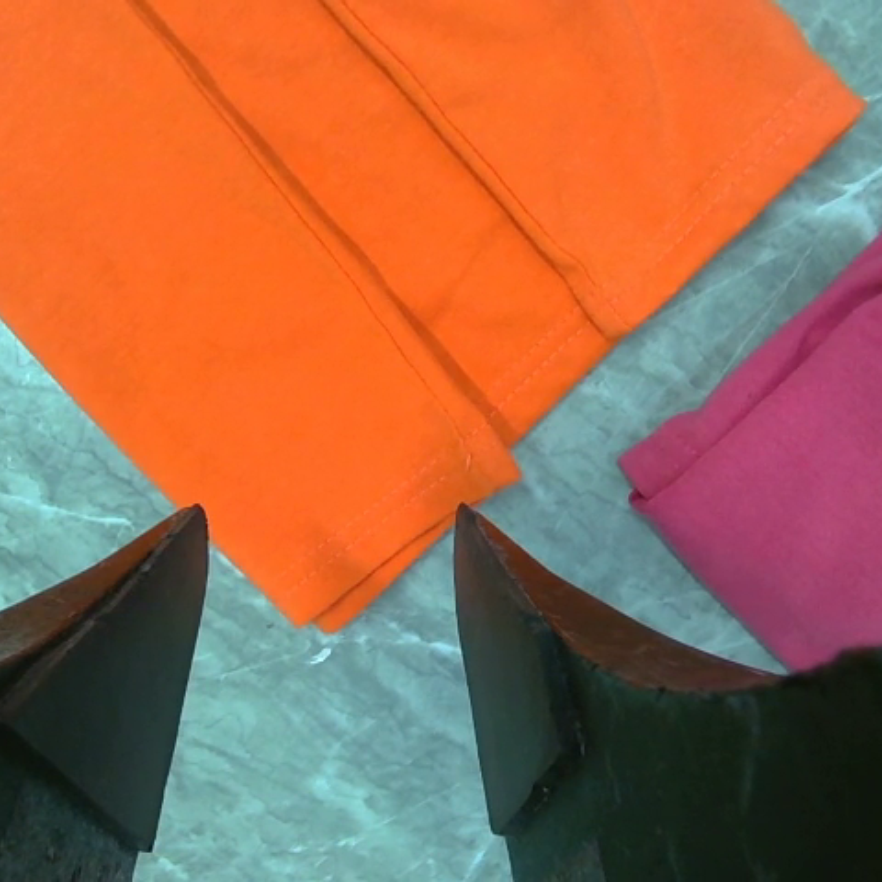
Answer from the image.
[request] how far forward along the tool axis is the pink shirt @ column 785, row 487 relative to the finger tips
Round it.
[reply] 5 centimetres
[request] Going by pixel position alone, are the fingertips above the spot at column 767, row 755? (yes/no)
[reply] Yes
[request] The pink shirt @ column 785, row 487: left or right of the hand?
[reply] Right
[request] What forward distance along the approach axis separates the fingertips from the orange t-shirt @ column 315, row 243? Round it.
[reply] 11 centimetres
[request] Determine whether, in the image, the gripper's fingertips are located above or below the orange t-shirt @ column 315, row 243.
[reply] Below
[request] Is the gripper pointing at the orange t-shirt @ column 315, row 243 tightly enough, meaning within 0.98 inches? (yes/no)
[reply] Yes
